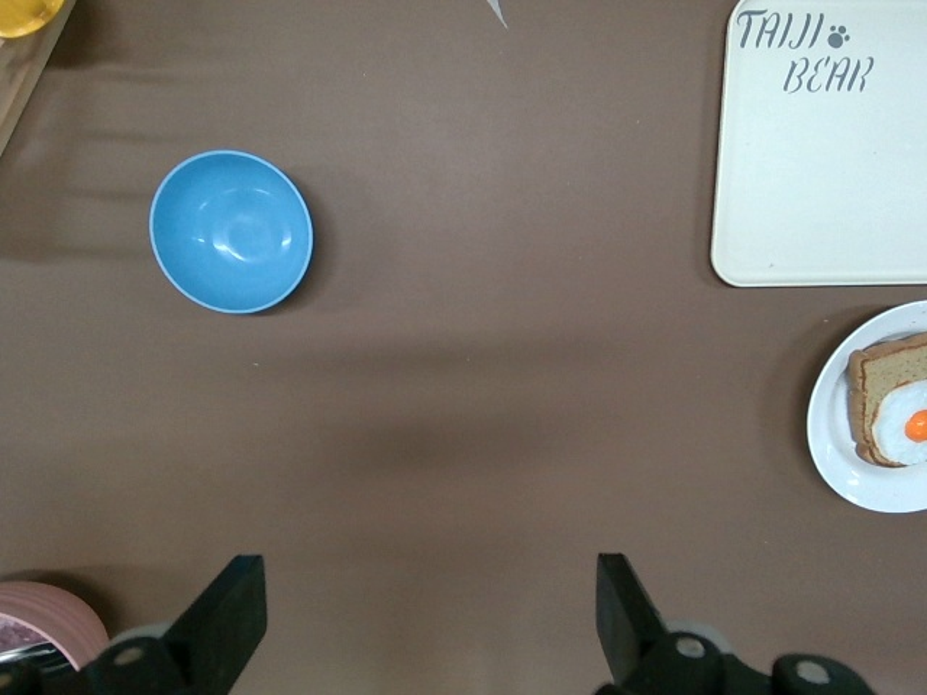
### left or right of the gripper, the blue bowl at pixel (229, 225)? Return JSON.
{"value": "left"}

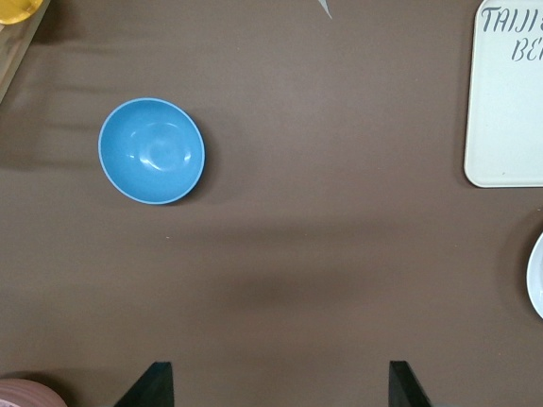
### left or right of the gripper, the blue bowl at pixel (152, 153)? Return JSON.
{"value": "left"}

